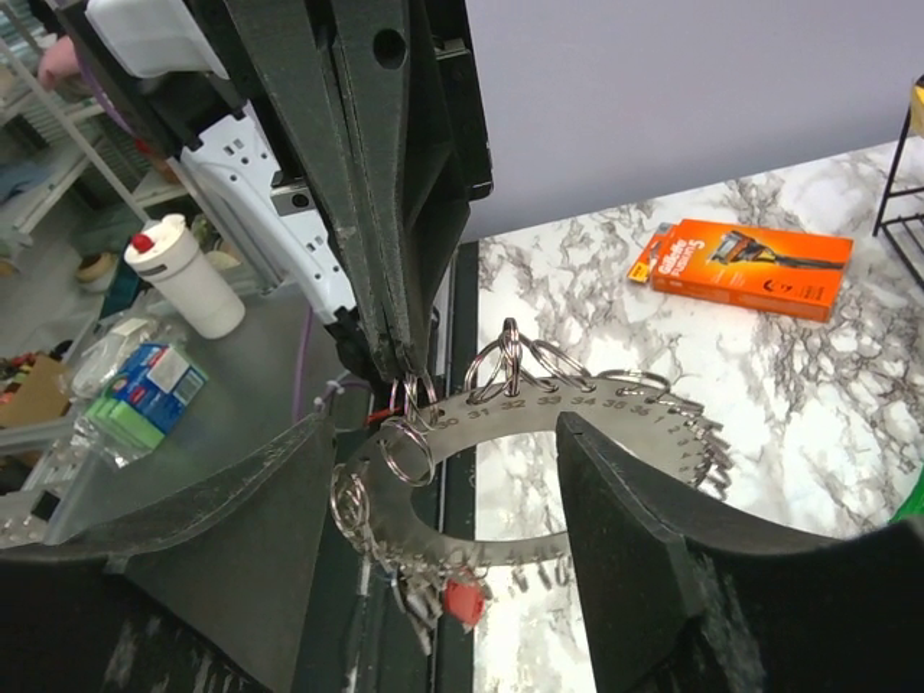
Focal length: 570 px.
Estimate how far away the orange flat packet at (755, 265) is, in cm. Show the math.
Real size ≈ 20.3 cm
Edge pixels: (648, 244), (842, 282)
Size in the image = √((842 - 648)² + (282 - 244)²) = 198 px
Depth = focal length × real size / size in the image = 570 × 20.3 / 198 = 58.4 cm
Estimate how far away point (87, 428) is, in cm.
68.7
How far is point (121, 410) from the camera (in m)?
0.675
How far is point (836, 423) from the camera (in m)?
0.479
